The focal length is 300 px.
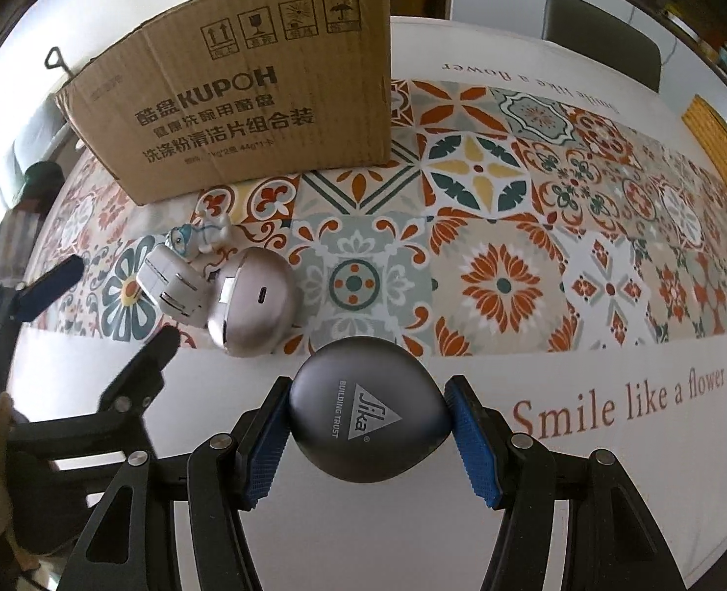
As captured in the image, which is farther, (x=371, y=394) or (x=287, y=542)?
(x=287, y=542)

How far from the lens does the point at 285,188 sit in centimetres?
21.2

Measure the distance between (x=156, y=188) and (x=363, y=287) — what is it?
197mm

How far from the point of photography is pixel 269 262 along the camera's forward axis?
0.522 ft

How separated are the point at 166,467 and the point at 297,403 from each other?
0.164ft

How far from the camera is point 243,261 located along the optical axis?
0.515ft

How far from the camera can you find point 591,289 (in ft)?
0.54

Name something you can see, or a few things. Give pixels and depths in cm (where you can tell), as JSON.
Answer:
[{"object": "dark grey round case", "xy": [366, 419], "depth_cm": 9.2}, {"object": "adapter", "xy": [175, 287], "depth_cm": 13.7}, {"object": "patterned runner", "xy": [513, 243], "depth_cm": 18.1}, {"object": "chair", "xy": [602, 37]}, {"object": "white table", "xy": [415, 556], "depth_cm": 11.6}]

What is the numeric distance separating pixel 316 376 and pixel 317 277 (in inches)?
3.58

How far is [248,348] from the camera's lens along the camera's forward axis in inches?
5.66

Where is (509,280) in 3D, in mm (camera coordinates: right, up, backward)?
(90, 10, -171)

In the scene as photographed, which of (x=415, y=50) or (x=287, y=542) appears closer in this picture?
(x=287, y=542)

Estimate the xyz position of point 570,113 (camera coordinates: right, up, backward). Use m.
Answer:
(0.240, 0.218, -0.244)

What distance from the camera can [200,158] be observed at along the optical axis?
0.18m

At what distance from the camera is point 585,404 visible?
13.8cm

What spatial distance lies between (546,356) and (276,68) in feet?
0.73

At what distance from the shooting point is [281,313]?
14.9 centimetres
